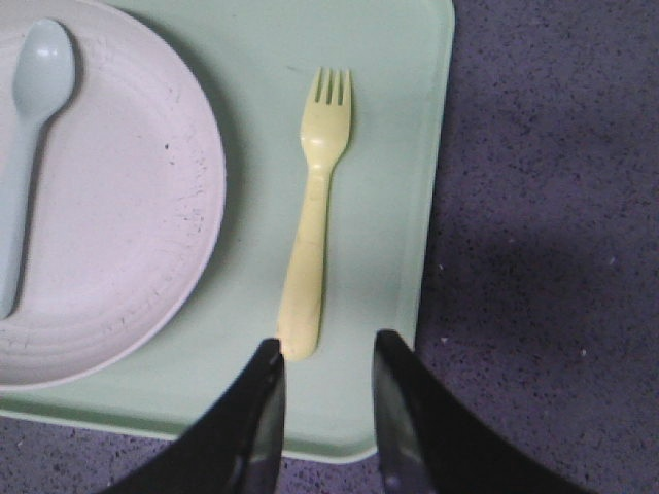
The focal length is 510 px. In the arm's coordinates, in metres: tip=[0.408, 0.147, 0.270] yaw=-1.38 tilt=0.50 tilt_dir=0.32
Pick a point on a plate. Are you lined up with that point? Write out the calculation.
Plate: at (129, 206)
Spot straight below the gripper: (357, 334)
Offset right in the image ≈ -0.119 m
Offset up in the image ≈ 0.071 m
Image right, in the arm's axes = (cos(yaw), sin(yaw)) = (cos(-1.38), sin(-1.38)) = (0.190, -0.982)
Image up, in the arm's axes = (-sin(yaw), cos(yaw)) = (0.982, 0.190)
Move = offset right · image right + offset up · image up = -0.119 · (0.190, -0.982) + 0.071 · (0.982, 0.190) = (0.047, 0.130) m
New position = tip + move = (0.408, 0.147) + (0.047, 0.130) = (0.455, 0.277) m
Distance to move = √(0.047² + 0.130²) = 0.138 m
Lined up (within 0.02 m)? 0.138 ≥ 0.02, so no
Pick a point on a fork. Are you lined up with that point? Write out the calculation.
Fork: at (327, 108)
Spot straight below the gripper: (357, 334)
Offset right in the image ≈ -0.011 m
Offset up in the image ≈ 0.120 m
Image right, in the arm's axes = (cos(yaw), sin(yaw)) = (cos(-1.38), sin(-1.38)) = (0.190, -0.982)
Image up, in the arm's axes = (-sin(yaw), cos(yaw)) = (0.982, 0.190)
Move = offset right · image right + offset up · image up = -0.011 · (0.190, -0.982) + 0.120 · (0.982, 0.190) = (0.116, 0.034) m
New position = tip + move = (0.408, 0.147) + (0.116, 0.034) = (0.524, 0.181) m
Distance to move = √(0.116² + 0.034²) = 0.121 m
Lined up (within 0.02 m)? 0.121 ≥ 0.02, so no
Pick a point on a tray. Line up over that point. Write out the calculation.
Tray: at (254, 51)
Spot straight below the gripper: (357, 334)
Offset right in the image ≈ -0.051 m
Offset up in the image ≈ 0.156 m
Image right, in the arm's axes = (cos(yaw), sin(yaw)) = (cos(-1.38), sin(-1.38)) = (0.190, -0.982)
Image up, in the arm's axes = (-sin(yaw), cos(yaw)) = (0.982, 0.190)
Move = offset right · image right + offset up · image up = -0.051 · (0.190, -0.982) + 0.156 · (0.982, 0.190) = (0.144, 0.080) m
New position = tip + move = (0.408, 0.147) + (0.144, 0.080) = (0.552, 0.227) m
Distance to move = √(0.144² + 0.080²) = 0.165 m
Lined up before the move (within 0.02 m)? 0.165 ≥ 0.02, so no
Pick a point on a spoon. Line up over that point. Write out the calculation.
Spoon: at (44, 77)
Spot straight below the gripper: (357, 334)
Offset right in the image ≈ -0.158 m
Offset up in the image ≈ 0.137 m
Image right, in the arm's axes = (cos(yaw), sin(yaw)) = (cos(-1.38), sin(-1.38)) = (0.190, -0.982)
Image up, in the arm's axes = (-sin(yaw), cos(yaw)) = (0.982, 0.190)
Move = offset right · image right + offset up · image up = -0.158 · (0.190, -0.982) + 0.137 · (0.982, 0.190) = (0.105, 0.181) m
New position = tip + move = (0.408, 0.147) + (0.105, 0.181) = (0.513, 0.328) m
Distance to move = √(0.105² + 0.181²) = 0.209 m
Lined up before the move (within 0.02 m)? 0.209 ≥ 0.02, so no
